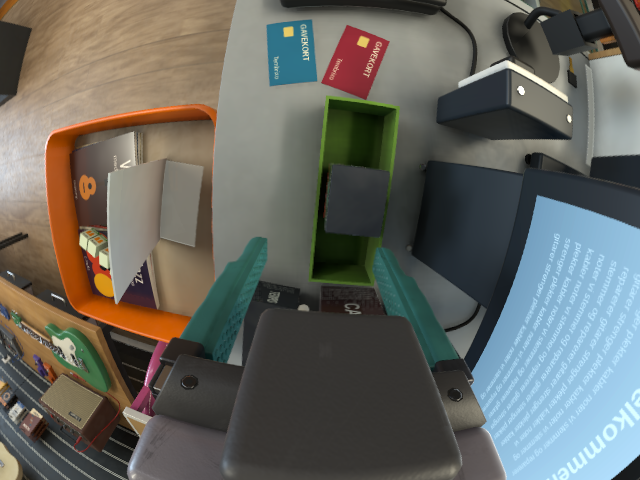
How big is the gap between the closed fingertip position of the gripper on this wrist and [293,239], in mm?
139

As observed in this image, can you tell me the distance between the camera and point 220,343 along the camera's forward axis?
3.16 inches

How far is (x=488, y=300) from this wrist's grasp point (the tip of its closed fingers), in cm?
15.3

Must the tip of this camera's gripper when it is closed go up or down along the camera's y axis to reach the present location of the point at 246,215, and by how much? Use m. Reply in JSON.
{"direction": "up", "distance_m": 0.038}

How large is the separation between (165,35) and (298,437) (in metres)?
1.77

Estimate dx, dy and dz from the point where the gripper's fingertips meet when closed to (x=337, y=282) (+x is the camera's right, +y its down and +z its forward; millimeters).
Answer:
(18, 35, 97)

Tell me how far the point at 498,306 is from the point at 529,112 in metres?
0.15

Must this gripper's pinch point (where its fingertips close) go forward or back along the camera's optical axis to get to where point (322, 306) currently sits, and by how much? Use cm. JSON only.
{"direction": "forward", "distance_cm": 10.6}

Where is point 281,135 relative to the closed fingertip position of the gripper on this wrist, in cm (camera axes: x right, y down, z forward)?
(-4.4, -12.5, 9.7)

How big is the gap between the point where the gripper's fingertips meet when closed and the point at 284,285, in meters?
0.17

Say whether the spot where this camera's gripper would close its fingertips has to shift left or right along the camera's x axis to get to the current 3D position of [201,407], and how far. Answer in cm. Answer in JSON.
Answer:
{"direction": "left", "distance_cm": 2.7}

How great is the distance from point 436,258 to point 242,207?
0.23 metres

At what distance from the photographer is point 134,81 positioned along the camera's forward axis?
1.03m

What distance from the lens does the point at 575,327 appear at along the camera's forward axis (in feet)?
0.28

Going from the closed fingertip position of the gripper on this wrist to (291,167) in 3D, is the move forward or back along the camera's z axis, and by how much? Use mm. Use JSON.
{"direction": "forward", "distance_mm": 109}

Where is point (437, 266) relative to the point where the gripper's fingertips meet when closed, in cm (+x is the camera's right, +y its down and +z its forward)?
(12.7, 2.0, 8.9)

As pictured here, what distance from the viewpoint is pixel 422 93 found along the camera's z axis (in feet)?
0.81

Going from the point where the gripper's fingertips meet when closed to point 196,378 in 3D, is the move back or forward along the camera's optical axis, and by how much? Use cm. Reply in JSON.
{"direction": "back", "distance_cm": 11.7}

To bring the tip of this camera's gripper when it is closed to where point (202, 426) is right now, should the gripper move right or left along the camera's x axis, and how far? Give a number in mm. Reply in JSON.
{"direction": "left", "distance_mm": 26}

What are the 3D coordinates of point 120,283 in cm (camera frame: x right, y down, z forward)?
(-33.1, 7.2, 33.0)
